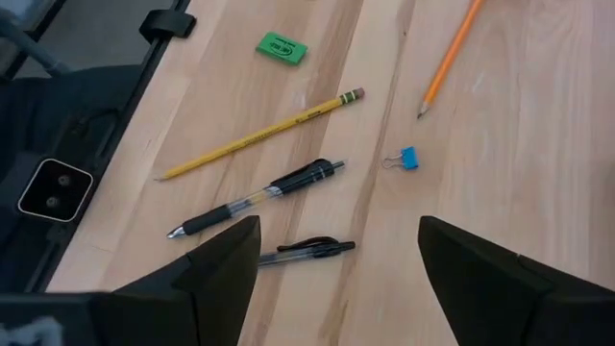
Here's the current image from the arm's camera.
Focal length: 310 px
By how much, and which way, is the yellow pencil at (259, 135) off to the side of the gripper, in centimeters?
left: 5.1 centimeters

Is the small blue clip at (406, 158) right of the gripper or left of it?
right

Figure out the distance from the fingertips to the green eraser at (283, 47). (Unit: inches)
around 8.6 inches

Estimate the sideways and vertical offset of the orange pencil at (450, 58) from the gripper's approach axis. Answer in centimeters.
right: 10.4 centimeters, then up: 5.6 centimeters

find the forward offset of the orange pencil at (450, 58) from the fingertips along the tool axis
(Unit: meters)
around 0.172 meters

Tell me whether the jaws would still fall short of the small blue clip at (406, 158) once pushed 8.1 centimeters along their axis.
yes

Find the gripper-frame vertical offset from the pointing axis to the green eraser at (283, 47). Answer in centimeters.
up: 6.5 centimeters

